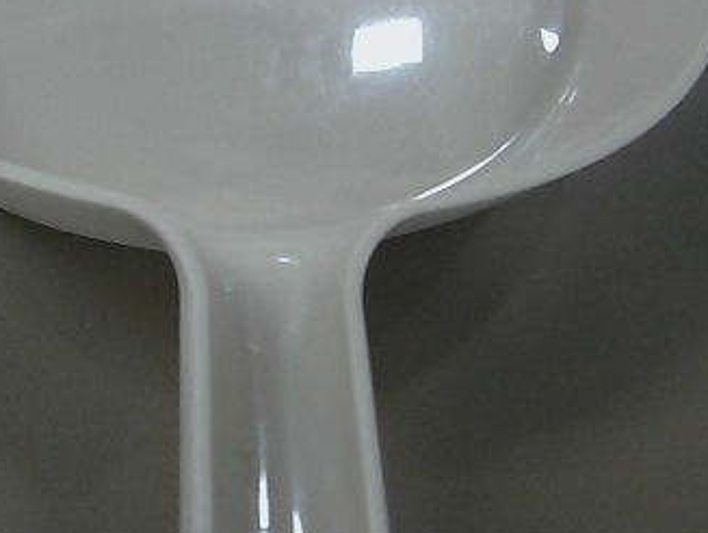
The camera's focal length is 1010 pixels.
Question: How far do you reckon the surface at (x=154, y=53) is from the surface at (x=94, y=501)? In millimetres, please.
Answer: about 104 mm

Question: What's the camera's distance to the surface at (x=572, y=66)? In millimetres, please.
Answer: about 252 mm

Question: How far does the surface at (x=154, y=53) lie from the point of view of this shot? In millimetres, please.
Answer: about 237 mm

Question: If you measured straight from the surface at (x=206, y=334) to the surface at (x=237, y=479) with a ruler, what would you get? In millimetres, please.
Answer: about 23 mm

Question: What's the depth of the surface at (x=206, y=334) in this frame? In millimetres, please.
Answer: about 164 mm

